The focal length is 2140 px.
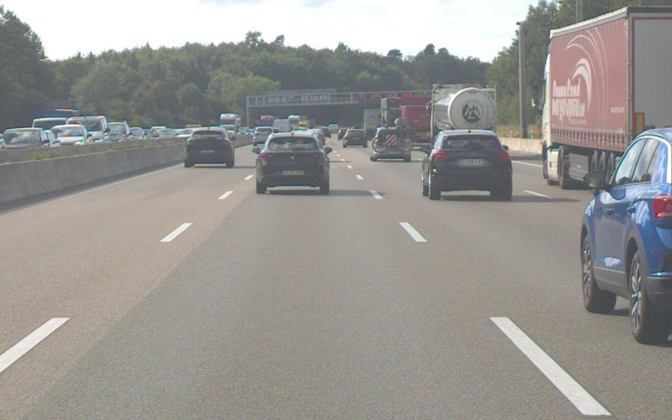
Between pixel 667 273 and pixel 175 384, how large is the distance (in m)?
3.20

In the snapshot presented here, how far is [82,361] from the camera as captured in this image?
1408cm

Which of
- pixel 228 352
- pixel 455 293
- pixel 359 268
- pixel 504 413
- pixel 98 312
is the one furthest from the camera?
pixel 359 268

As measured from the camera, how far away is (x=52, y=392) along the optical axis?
40.8 feet

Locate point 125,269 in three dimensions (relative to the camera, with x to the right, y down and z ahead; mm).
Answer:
(-2281, 635, 23218)

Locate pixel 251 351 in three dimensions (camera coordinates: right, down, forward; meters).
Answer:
(-0.59, 0.97, 14.81)

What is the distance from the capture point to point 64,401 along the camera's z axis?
474 inches

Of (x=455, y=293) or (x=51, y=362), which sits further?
(x=455, y=293)

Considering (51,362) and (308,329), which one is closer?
(51,362)

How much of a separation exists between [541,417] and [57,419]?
2563mm

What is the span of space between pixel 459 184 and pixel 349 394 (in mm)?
32282

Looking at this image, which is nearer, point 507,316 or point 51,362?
point 51,362

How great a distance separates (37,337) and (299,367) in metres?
2.68

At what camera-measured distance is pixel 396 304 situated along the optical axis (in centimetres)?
1868

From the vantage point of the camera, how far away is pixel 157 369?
13.7 m

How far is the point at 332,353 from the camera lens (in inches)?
564

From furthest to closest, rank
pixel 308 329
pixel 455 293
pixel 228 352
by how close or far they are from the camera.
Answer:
pixel 455 293
pixel 308 329
pixel 228 352

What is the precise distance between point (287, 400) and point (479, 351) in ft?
9.64

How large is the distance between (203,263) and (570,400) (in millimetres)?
12599

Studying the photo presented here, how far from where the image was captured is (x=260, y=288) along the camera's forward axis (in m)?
20.3

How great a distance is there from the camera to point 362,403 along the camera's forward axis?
11.8 metres

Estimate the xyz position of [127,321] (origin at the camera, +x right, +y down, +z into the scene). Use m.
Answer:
(-1.65, 0.88, 17.01)

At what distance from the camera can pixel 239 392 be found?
12494 millimetres
